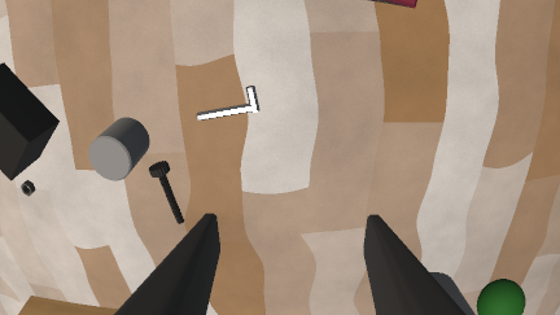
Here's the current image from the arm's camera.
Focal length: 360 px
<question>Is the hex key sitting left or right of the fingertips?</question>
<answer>Left.</answer>
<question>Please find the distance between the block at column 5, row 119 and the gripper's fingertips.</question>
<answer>Approximately 6.7 in.</answer>
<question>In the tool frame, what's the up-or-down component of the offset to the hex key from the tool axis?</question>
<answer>0.3 in up.</answer>
